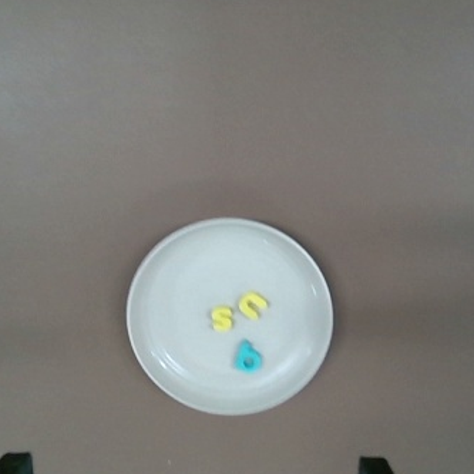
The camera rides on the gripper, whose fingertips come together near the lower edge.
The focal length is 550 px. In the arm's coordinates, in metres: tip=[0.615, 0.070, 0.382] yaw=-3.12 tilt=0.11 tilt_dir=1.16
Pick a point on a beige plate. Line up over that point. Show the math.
Beige plate: at (170, 352)
Going straight down, the gripper lands at: (239, 247)
Error right in the image ≈ -0.071 m
Error up in the image ≈ -0.108 m
Image right, in the arm's axes = (cos(yaw), sin(yaw)) = (cos(-3.12), sin(-3.12)) = (-1.000, -0.022)
Image up, in the arm's axes = (-sin(yaw), cos(yaw)) = (0.022, -1.000)
Move = error right · image right + error up · image up = -0.071 · (-1.000, -0.022) + (-0.108) · (0.022, -1.000) = (0.069, 0.110) m
Target = tip + move = (0.615, 0.070) + (0.069, 0.110) = (0.684, 0.180) m
Length of the move = √(0.069² + 0.110²) = 0.130 m
Lined up to begin with (within 0.02 m)? 0.130 ≥ 0.02, so no
